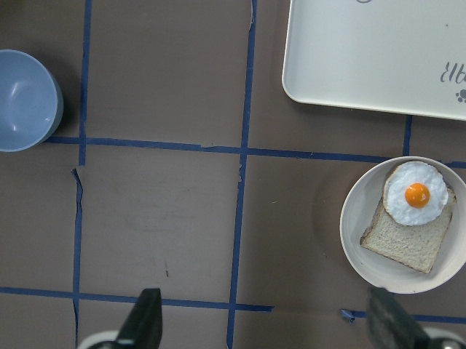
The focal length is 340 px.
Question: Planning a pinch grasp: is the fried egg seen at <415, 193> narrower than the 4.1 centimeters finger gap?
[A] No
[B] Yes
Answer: A

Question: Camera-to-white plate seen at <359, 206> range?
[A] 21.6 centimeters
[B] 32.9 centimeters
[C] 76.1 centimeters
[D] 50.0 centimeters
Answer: D

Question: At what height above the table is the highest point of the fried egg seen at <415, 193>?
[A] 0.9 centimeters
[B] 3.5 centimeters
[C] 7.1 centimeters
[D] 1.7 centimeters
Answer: B

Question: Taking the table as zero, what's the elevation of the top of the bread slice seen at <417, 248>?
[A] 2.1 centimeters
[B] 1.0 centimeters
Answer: A

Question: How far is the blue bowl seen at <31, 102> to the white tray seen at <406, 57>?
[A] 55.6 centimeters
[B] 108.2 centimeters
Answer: A

